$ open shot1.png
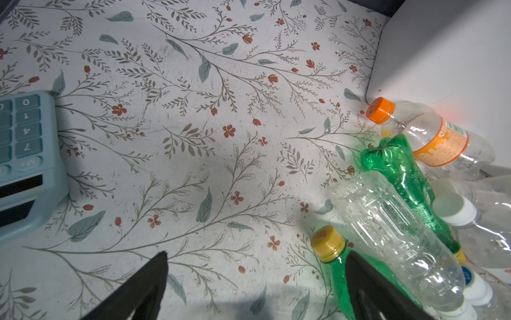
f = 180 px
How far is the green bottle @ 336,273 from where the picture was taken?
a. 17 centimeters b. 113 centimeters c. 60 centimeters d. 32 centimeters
a. 17 centimeters
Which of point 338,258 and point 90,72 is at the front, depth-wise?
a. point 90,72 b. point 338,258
b. point 338,258
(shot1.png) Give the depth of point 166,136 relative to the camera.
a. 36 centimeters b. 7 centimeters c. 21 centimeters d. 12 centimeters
c. 21 centimeters
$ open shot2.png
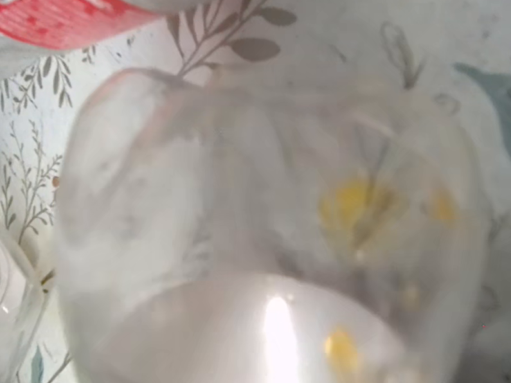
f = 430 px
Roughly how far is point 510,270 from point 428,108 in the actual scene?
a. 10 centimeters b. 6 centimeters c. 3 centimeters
c. 3 centimeters
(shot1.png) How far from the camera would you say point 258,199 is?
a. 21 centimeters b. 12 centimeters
a. 21 centimeters
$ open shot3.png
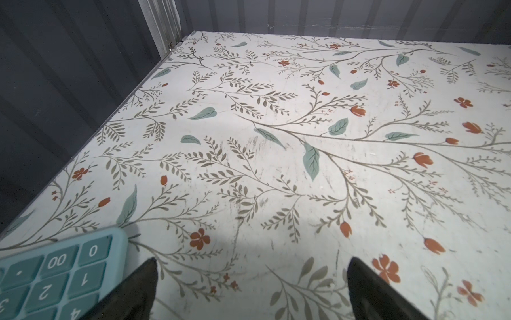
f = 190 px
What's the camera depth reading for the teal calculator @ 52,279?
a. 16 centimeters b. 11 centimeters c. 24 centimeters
b. 11 centimeters
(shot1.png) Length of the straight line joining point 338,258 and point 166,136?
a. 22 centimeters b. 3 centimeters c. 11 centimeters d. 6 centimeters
a. 22 centimeters
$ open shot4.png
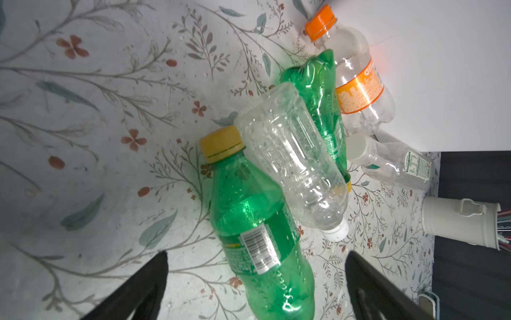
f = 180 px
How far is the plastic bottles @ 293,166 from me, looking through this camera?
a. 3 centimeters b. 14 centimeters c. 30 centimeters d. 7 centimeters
b. 14 centimeters
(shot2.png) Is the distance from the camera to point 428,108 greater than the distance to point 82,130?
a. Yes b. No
b. No
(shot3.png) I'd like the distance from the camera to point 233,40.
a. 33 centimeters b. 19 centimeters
a. 33 centimeters
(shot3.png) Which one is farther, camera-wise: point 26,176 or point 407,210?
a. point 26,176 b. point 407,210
a. point 26,176
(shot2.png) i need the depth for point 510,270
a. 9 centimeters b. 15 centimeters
a. 9 centimeters
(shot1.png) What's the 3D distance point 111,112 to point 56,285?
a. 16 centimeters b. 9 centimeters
a. 16 centimeters
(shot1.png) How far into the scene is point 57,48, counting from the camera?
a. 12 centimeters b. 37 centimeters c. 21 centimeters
c. 21 centimeters
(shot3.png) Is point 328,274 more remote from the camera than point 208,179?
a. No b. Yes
a. No
